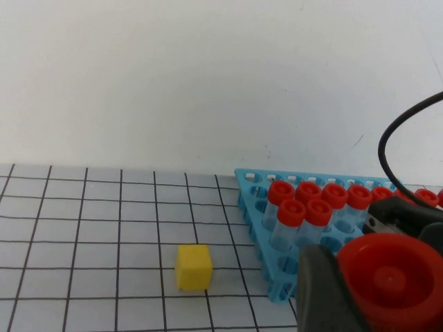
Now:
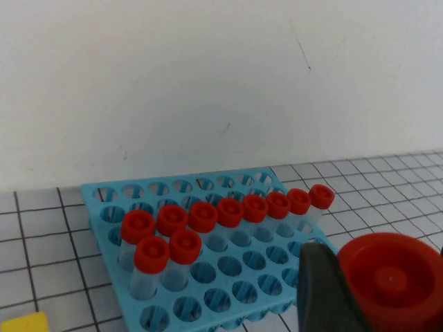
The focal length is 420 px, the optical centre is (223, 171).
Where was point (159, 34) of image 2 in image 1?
[310, 53]
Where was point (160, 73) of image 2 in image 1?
[307, 85]
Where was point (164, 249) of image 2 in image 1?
[301, 209]
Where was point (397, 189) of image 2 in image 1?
out of view
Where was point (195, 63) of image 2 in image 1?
[337, 78]
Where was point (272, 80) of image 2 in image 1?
[407, 97]
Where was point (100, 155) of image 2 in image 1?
[250, 150]
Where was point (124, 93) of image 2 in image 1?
[276, 99]
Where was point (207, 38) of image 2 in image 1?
[350, 57]
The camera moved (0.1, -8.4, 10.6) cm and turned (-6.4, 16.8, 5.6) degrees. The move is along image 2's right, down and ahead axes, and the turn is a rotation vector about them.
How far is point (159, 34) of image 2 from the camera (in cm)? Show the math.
In image 1: (310, 53)
Lens distortion: small
Without the rotation = (310, 53) rotated by (6.4, -16.8, -5.6) degrees = (172, 0)
Parallax in y = 0 - 34 = -34 px
Pixels from centre = 0 - 171 = -171 px
Depth = (focal length * move down - pixels from centre * move ahead) / parallax = (420 * (-8.4) - (-171) * 10.6) / (-34) = (-3528 - (-1812.6)) / (-34) = -1715.4 / (-34) = 50.5 cm
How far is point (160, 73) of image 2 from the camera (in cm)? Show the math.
In image 1: (307, 85)
Lens distortion: small
Without the rotation = (307, 85) rotated by (6.4, -16.8, -5.6) degrees = (172, 34)
Parallax in y = 34 - 73 = -39 px
Pixels from centre = 34 - 171 = -137 px
Depth = (focal length * move down - pixels from centre * move ahead) / parallax = (420 * (-8.4) - (-137) * 10.6) / (-39) = (-3528 - (-1452.2)) / (-39) = -2075.8 / (-39) = 53.2 cm
